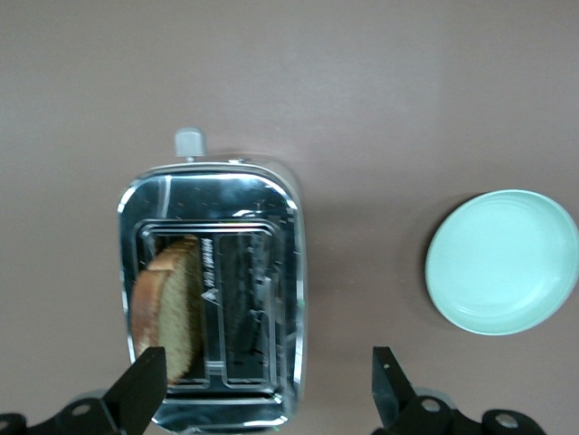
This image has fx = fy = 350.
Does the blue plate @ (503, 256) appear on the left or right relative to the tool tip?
Right.

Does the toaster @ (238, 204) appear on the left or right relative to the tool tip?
Left.

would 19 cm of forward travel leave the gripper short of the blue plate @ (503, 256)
Yes.

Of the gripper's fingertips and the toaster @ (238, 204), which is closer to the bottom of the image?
The gripper's fingertips.

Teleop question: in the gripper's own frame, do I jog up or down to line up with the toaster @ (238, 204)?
Up.

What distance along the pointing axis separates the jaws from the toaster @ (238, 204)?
119 mm.

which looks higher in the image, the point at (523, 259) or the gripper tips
The point at (523, 259).

